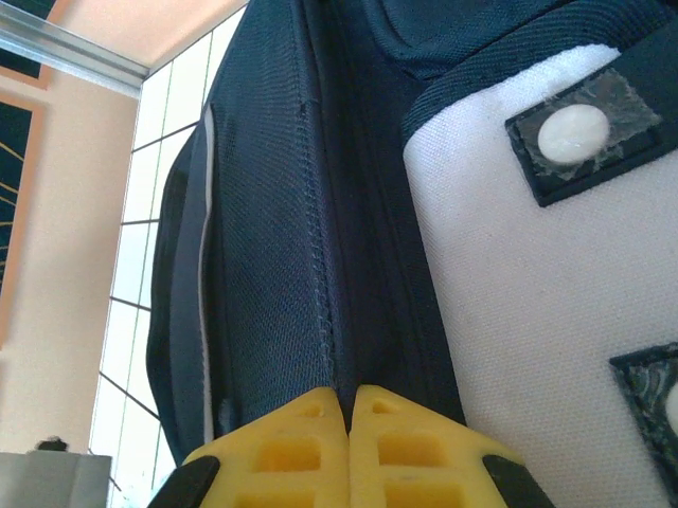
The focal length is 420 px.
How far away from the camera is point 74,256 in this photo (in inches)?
22.50

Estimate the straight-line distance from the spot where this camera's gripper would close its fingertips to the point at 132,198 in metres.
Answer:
0.536

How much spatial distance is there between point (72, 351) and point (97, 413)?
9.6cm

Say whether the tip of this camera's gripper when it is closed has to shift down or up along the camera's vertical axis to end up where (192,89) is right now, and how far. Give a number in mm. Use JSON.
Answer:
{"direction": "up", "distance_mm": 218}

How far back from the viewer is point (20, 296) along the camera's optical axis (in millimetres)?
537

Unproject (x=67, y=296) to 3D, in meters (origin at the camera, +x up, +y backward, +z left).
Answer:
(-0.052, -0.566, 0.371)

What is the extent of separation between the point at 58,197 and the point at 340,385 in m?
0.614

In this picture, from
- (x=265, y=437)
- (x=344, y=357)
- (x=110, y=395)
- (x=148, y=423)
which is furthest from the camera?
(x=110, y=395)

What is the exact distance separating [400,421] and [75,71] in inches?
26.30

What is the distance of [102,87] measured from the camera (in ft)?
1.926

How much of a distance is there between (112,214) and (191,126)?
0.798 ft

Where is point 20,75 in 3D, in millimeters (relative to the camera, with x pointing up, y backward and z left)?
(236, -535, 411)

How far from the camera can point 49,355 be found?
1.819 feet

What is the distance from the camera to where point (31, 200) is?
0.544 m

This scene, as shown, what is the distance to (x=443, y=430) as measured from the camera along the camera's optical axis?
70mm

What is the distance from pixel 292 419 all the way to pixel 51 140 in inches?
25.18

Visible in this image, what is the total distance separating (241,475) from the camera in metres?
0.060

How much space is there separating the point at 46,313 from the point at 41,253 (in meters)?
0.081

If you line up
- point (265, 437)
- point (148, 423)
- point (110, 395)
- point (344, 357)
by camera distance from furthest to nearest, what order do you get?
1. point (110, 395)
2. point (148, 423)
3. point (344, 357)
4. point (265, 437)

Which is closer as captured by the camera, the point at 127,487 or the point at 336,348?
the point at 336,348

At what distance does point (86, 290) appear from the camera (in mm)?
579

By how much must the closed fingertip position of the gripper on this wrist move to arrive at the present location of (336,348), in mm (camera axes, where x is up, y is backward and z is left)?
(13, -5, 3)

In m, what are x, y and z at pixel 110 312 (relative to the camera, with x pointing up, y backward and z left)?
(-0.071, -0.547, 0.300)

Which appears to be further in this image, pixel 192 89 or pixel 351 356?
pixel 192 89

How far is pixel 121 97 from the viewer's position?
601mm

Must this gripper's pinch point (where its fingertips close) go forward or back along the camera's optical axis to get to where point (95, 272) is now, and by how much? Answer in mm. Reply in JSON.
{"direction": "forward", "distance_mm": 492}
